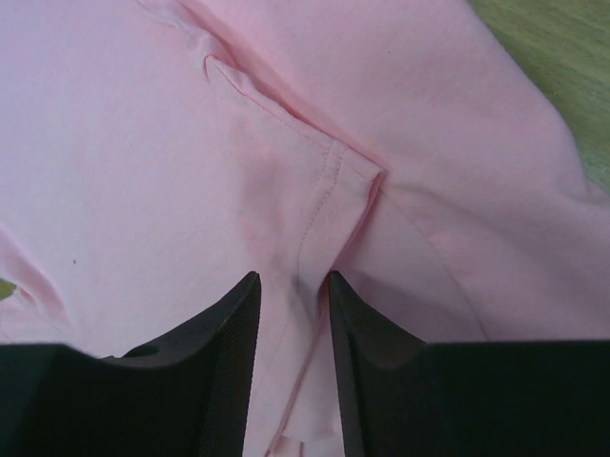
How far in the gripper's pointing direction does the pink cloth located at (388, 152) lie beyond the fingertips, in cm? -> About 2.9 cm
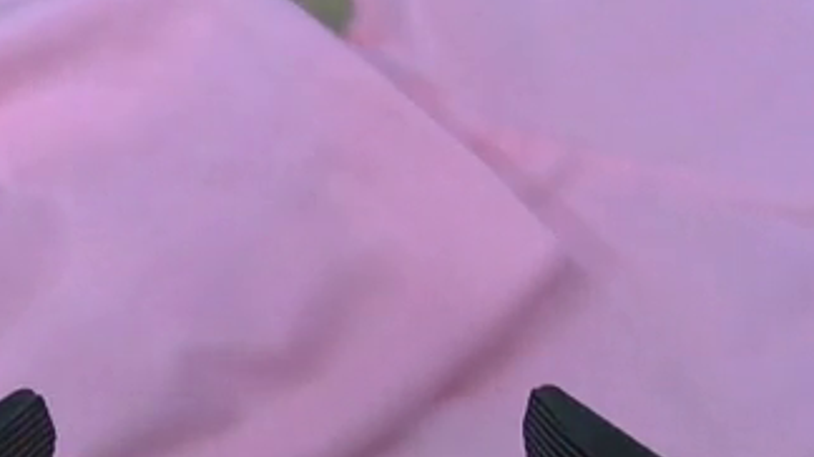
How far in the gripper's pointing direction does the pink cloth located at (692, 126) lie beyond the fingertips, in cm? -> About 13.7 cm
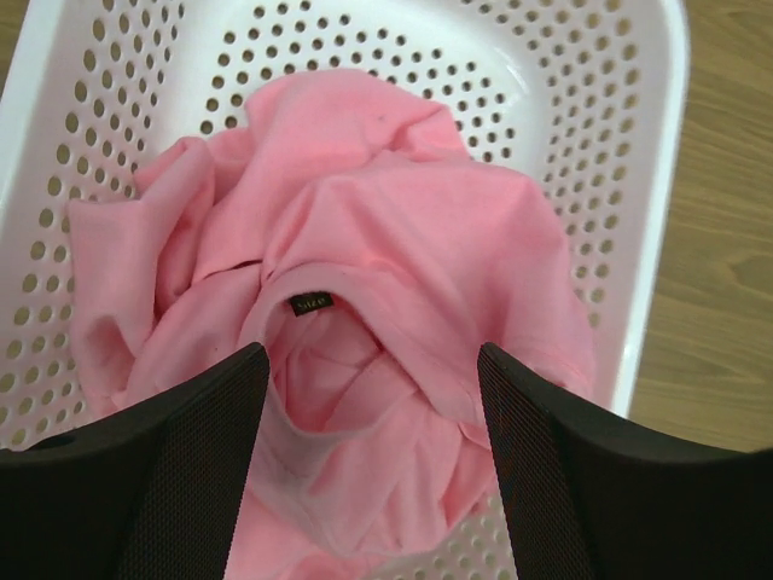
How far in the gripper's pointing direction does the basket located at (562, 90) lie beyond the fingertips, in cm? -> About 17.1 cm
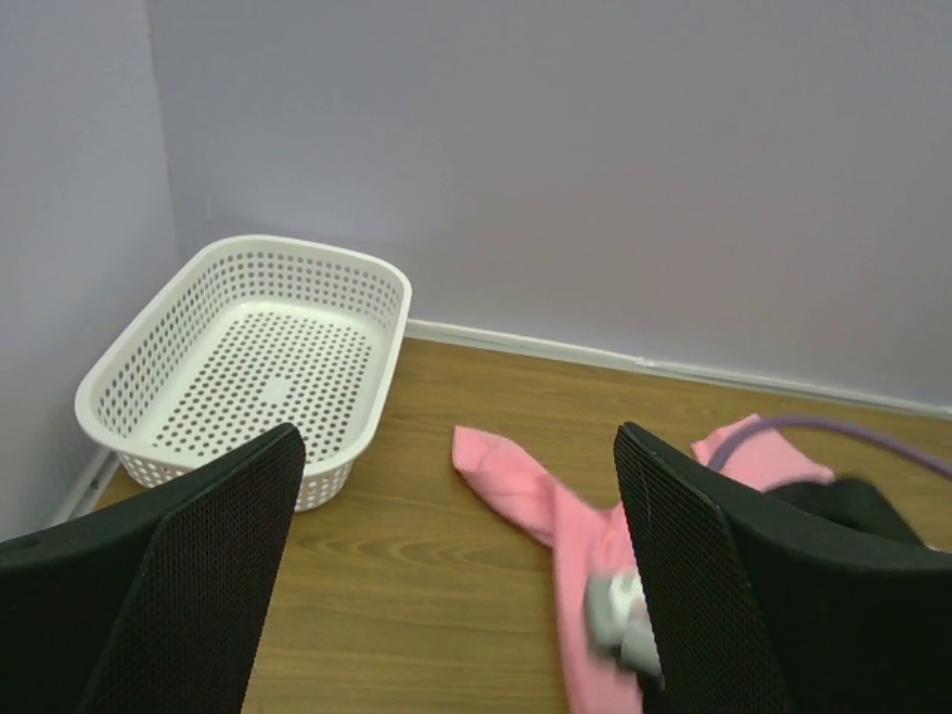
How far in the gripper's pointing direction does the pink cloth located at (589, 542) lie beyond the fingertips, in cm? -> About 13.6 cm
